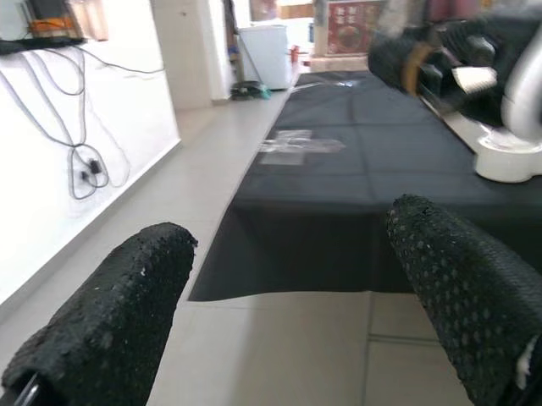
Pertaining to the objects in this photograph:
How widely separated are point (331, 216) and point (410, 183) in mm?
100

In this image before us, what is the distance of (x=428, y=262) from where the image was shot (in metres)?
0.079

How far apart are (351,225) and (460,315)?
0.247m

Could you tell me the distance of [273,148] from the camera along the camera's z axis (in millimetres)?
472

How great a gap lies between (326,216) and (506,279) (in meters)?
0.255

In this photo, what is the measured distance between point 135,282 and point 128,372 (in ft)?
0.053

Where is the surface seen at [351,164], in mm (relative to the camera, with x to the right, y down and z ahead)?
(93, -44, 407)

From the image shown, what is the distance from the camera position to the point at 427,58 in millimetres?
215

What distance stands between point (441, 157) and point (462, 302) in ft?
1.251

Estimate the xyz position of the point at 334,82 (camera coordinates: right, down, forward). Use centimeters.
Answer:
(14.4, -28.0, 80.4)

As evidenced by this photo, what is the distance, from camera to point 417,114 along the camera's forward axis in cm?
56.0

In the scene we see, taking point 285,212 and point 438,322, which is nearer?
point 438,322

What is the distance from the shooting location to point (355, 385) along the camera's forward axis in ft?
2.580

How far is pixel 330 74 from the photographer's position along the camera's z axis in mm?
899

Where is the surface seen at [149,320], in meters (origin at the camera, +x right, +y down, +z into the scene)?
(-0.025, 0.024, 0.070)

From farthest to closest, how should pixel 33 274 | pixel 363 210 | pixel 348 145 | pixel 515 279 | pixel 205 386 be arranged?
pixel 33 274
pixel 205 386
pixel 348 145
pixel 363 210
pixel 515 279

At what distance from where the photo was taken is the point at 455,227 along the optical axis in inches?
3.09

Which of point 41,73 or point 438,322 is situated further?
point 41,73

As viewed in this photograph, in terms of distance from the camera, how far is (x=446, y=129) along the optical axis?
48.8 centimetres

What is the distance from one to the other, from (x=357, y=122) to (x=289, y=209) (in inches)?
11.19

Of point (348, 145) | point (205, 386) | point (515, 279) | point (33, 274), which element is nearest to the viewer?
point (515, 279)

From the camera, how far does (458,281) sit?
0.070m

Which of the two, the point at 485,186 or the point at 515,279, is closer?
the point at 515,279
